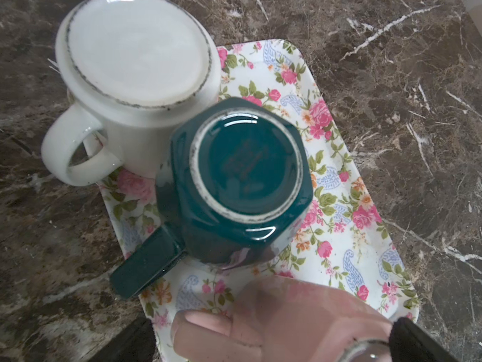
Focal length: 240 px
**If the white mug near (137, 56) slid sideways at a constant speed, which way, left or right, would get it out of the photo sooner?**
Left.

**For an observer opposite the camera and looking at it, does the teal mug near (232, 180) appear to the left of the white mug near (137, 56)?**
Yes.

